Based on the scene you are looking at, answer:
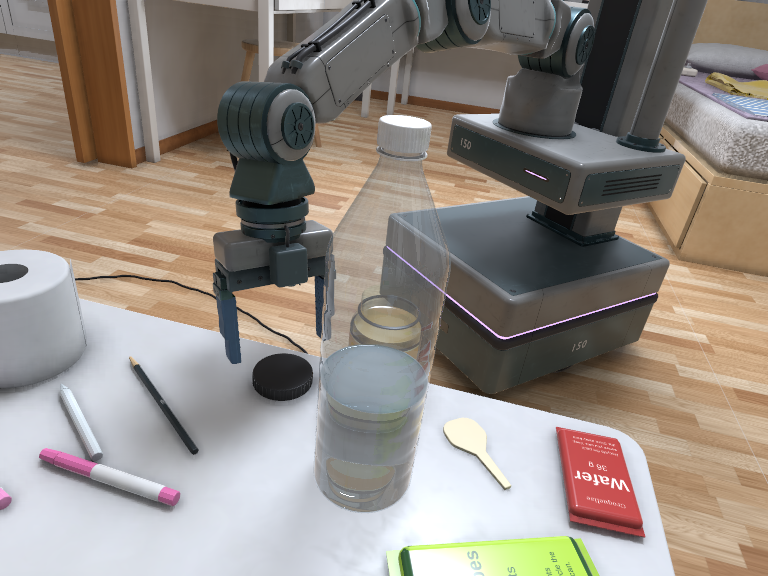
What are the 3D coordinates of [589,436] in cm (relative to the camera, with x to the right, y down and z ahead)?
(21.6, 15.6, 55.6)

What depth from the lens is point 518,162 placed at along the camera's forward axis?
3.158ft

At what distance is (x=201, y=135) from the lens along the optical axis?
2478 millimetres

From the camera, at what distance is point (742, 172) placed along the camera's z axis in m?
1.67

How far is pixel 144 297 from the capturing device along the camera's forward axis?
127.7 cm

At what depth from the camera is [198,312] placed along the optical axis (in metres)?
1.25

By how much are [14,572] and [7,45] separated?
4.55 metres

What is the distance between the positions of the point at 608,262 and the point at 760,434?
0.46 m

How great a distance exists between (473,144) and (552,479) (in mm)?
717

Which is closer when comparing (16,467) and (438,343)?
(16,467)

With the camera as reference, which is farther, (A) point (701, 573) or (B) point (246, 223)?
(A) point (701, 573)

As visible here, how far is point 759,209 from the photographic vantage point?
168.9 centimetres

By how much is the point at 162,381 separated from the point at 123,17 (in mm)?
1782

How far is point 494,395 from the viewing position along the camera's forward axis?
109.8 cm

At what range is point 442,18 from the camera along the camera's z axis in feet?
2.10

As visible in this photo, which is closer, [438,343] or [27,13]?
[438,343]

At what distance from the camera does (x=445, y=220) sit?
1238 millimetres

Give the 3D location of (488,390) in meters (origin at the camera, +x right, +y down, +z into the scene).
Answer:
(0.205, 0.201, 1.042)

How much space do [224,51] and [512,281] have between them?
2140 millimetres

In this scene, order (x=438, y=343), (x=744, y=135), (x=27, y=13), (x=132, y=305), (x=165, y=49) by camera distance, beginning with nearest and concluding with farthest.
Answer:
1. (x=438, y=343)
2. (x=132, y=305)
3. (x=744, y=135)
4. (x=165, y=49)
5. (x=27, y=13)

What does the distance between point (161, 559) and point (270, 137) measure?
1.145 feet

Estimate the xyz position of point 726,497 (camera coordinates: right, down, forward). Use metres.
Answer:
(0.598, 0.366, 0.926)

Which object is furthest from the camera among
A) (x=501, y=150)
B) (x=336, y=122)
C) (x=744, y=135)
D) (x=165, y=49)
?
(x=336, y=122)
